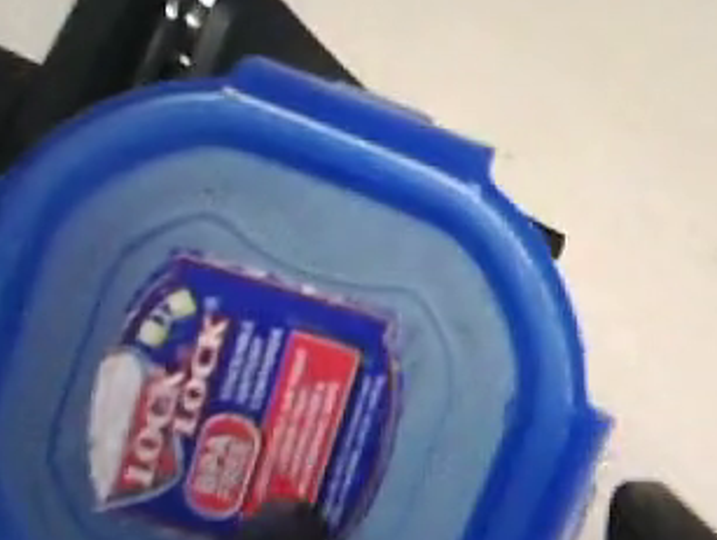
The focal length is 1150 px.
(1) The blue lid at (421,309) is how far from the camera? Use m.
Solution: 0.129
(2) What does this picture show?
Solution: It shows a close-up of a blue plastic container lid with a colourful brand label on it.
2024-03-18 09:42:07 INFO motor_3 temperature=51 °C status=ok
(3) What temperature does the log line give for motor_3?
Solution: 51 °C
(4) Let me check the distance from the blue lid at (421,309) to point (447,358). Use m.
Solution: 0.006
(5) Seen from the camera, which is farther off, point (323,227) or point (687,342)?
Solution: point (687,342)
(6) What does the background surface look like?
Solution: It is a plain, pale cream or off-white surface.
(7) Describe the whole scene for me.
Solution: A blue plastic food container lid with side flaps fills much of the view, with a blue, red and white label reading LOCK LOCK. Dark objects are partly visible behind it and along the edges. The background is a plain, pale surface, and the image is rather blurry.
(8) Could you estimate how far point (258,111) is from the camera? Use m.
Solution: 0.128
